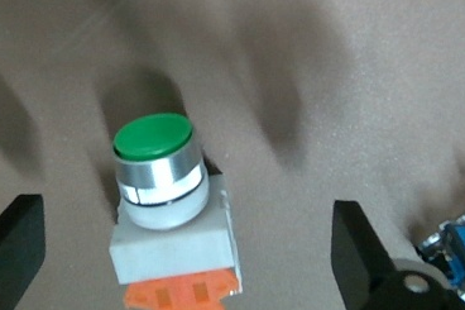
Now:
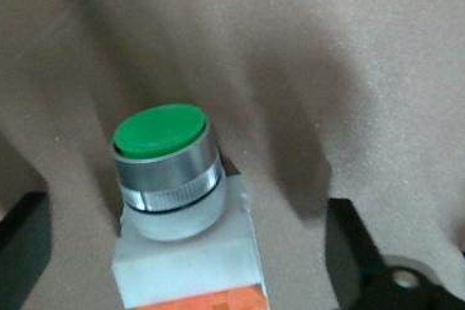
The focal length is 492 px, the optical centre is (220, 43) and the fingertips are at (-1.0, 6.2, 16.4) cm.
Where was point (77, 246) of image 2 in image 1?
[80, 230]
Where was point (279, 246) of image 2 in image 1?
[255, 236]
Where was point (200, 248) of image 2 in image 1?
[184, 236]
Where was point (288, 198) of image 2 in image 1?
[264, 194]
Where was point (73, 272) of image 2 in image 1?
[76, 252]
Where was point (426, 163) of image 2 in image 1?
[385, 168]
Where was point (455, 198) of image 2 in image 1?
[409, 200]
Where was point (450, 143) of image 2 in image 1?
[405, 153]
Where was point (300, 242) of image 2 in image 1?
[273, 233]
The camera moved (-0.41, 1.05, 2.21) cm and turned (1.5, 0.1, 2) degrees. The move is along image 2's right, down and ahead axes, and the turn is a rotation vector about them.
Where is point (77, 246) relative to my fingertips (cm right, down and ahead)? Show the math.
Same point in image 1: (80, 230)
Lens distortion: small
Without the rotation = (80, 230) rotated by (-1.5, -0.1, -2) degrees = (85, 250)
Parallax in x = 85 − 77 = 8 px, too small to triangulate
Depth ≈ 15.3 cm
Right of the camera = (x − centre x) × depth ÷ focal length = (77 − 220) × 15.3 ÷ 492 = -4.4 cm
Down from the camera = (y − centre y) × depth ÷ focal length = (246 − 43) × 15.3 ÷ 492 = 6.3 cm
From the fingertips = (right, down, depth) − fingertips = (-4.4, 6.3, 15.3) − (-1.0, 6.2, 16.4) = (-3.4, 0.1, -1.1) cm
Between the fingers? maybe
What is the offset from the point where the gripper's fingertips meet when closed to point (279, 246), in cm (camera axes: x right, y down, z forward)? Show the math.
Same point in image 1: (255, 236)
Lens distortion: small, but the parallax is too slight for a reliable depth
Depth ≈ 15.7 cm
Right of the camera = (x − centre x) × depth ÷ focal length = (279 − 220) × 15.7 ÷ 492 = 1.9 cm
Down from the camera = (y − centre y) × depth ÷ focal length = (246 − 43) × 15.7 ÷ 492 = 6.5 cm
From the fingertips = (right, down, depth) − fingertips = (1.9, 6.5, 15.7) − (-1.0, 6.2, 16.4) = (2.9, 0.3, -0.7) cm
Between the fingers? maybe
